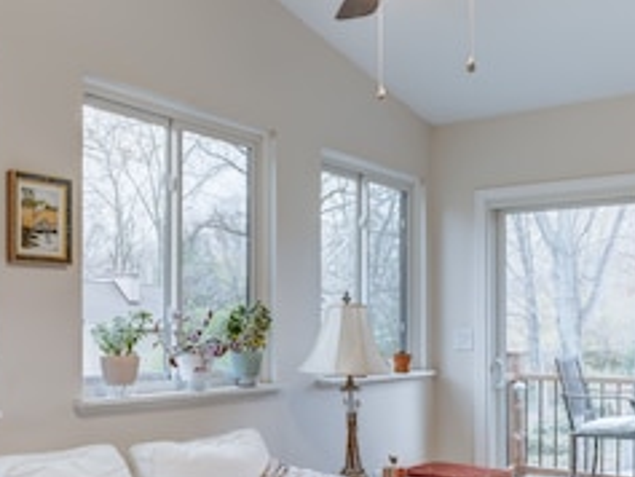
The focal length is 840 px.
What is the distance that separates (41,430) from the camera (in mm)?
2940

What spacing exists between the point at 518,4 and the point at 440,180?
158 cm

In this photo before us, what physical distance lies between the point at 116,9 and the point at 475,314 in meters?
2.98

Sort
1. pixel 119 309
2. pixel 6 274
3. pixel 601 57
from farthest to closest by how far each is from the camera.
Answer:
pixel 601 57, pixel 119 309, pixel 6 274

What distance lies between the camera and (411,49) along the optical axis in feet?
15.3

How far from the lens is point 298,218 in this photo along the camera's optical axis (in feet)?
14.3

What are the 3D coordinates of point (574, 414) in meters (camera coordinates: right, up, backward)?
(1.51, -1.06, -5.08)

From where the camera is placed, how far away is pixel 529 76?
15.9 ft

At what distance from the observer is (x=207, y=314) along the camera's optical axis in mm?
3853

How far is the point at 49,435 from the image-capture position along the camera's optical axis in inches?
117

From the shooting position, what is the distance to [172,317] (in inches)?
146

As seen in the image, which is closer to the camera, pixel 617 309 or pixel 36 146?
pixel 36 146

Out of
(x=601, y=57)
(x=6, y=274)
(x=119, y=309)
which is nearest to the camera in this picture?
(x=6, y=274)

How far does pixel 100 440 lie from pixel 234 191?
1.47m

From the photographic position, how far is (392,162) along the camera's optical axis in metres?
5.17

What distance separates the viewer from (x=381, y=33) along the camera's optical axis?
14.0ft

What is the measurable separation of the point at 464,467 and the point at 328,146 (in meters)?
2.00

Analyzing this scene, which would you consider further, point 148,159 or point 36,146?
point 148,159

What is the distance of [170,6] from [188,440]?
187 cm

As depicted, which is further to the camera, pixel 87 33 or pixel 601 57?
pixel 601 57

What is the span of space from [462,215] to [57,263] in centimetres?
305

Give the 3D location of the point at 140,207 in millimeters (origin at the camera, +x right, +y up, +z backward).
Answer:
(-780, 128, -3620)

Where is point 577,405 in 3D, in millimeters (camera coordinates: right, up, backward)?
(1523, -1008, -5058)
